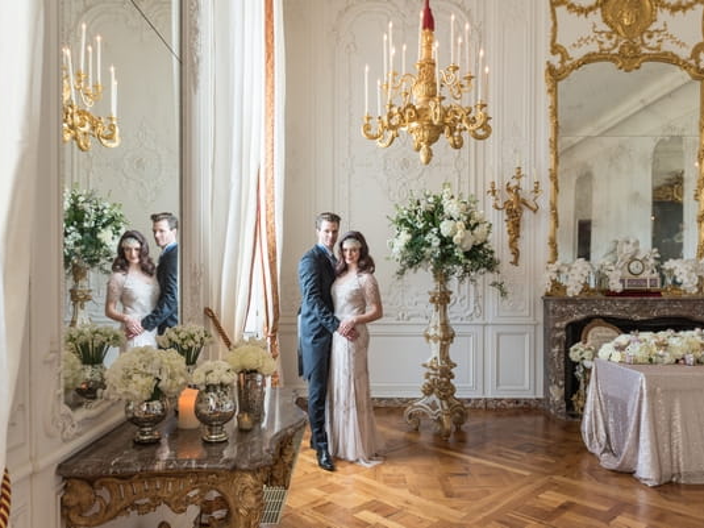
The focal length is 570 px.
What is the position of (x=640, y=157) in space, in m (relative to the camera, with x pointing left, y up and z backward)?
(-3.24, 1.20, -6.48)

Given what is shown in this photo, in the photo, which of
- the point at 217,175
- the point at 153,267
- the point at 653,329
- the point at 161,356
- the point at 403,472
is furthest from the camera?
the point at 653,329

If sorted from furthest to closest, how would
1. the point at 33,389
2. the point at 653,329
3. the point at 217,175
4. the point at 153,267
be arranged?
the point at 653,329, the point at 217,175, the point at 153,267, the point at 33,389

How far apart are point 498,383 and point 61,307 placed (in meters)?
5.53

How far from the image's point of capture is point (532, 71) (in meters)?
6.51

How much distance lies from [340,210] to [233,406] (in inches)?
182

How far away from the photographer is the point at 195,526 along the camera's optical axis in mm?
3118

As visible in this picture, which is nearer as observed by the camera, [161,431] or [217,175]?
[161,431]

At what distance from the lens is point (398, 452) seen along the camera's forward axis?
4.83 m

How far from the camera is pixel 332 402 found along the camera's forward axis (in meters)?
4.53

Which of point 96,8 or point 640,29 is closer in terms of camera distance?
point 96,8

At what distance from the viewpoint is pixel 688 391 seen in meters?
4.15

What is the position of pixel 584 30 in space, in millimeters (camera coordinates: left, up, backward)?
(-2652, 2654, -6553)

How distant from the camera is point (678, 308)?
241 inches

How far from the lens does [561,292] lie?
6.32m

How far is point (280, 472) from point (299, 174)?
4610mm

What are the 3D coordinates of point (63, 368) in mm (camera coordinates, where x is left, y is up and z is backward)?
(900, -324, -1759)

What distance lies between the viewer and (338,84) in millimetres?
6549

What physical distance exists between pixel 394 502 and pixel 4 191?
10.7ft

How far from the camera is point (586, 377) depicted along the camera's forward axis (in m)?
5.94

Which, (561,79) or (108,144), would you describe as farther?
(561,79)

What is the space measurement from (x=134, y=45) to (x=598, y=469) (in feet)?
14.1

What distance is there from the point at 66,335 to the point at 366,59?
5.50 m
